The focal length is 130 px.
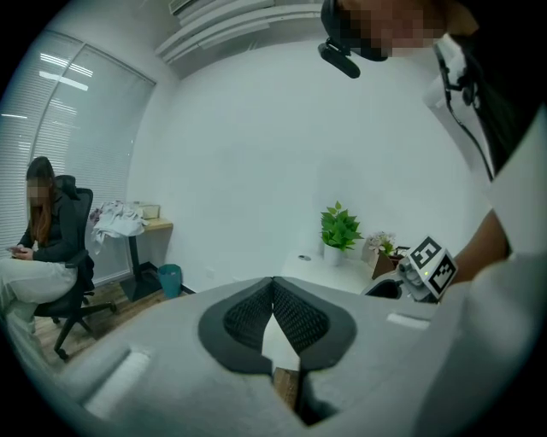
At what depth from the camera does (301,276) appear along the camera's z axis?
0.462 meters

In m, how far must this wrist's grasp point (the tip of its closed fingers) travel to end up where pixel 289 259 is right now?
0.533

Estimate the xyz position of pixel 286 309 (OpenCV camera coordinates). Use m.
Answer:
(0.010, 0.065, 0.076)

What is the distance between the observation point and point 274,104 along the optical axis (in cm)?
74.9

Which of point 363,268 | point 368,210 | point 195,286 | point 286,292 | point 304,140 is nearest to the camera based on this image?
point 286,292

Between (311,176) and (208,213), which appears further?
(208,213)

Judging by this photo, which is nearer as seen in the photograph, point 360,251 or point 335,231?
point 335,231

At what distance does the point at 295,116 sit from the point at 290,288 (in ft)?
3.156

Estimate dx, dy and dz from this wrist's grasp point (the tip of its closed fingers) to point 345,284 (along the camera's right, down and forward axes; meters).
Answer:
(0.270, 0.210, 0.305)

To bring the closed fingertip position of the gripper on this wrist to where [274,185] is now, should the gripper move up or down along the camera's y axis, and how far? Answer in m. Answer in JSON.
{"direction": "up", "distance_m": 0.239}

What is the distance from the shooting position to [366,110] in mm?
584

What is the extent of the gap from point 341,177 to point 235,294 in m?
0.783

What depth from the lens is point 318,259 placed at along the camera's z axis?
64.3 cm

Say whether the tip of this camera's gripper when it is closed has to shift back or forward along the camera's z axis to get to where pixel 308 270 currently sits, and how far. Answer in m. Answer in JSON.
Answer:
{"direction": "forward", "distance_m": 0.407}

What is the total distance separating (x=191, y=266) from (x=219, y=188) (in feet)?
2.597

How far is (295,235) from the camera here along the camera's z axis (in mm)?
769

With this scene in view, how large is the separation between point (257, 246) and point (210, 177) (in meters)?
0.631

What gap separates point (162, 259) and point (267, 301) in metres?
1.717

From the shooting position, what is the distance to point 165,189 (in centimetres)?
107.5

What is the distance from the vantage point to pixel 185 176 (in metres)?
0.988

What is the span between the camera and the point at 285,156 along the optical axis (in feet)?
2.482

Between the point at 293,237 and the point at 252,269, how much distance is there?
378mm

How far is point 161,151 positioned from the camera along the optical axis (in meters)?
1.080

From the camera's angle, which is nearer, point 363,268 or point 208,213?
point 363,268

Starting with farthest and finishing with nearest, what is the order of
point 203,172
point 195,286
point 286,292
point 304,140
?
point 195,286
point 203,172
point 304,140
point 286,292

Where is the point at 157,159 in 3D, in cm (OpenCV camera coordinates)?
(-129.6, -63.9, 109.8)

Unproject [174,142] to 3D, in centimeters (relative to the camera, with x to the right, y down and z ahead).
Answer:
(-99.5, -75.1, 102.0)
